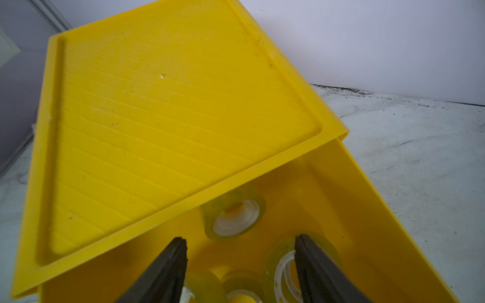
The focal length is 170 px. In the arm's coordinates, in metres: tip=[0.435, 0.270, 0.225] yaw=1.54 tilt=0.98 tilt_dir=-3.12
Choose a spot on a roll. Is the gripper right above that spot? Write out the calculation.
Roll: at (280, 277)
Going straight down, the gripper lands at: (245, 246)
Error right in the image: about 0.023 m
Error up in the image: about -0.016 m
Image right, in the arm's axes = (cos(yaw), sin(yaw)) = (cos(1.54), sin(1.54)) = (0.031, 1.000)
Image up, in the arm's axes = (-sin(yaw), cos(yaw)) = (-1.000, 0.031)
Move = error right * image right + error up * image up = 0.023 * (0.031, 1.000) + (-0.016) * (-1.000, 0.031) = (0.017, 0.023) m
Target = tip + move = (0.435, 0.270) + (0.017, 0.023) = (0.452, 0.293) m
Length of the move = sqrt(0.017^2 + 0.023^2) = 0.029 m
Lined up (within 0.02 m)? 0.029 >= 0.02, so no
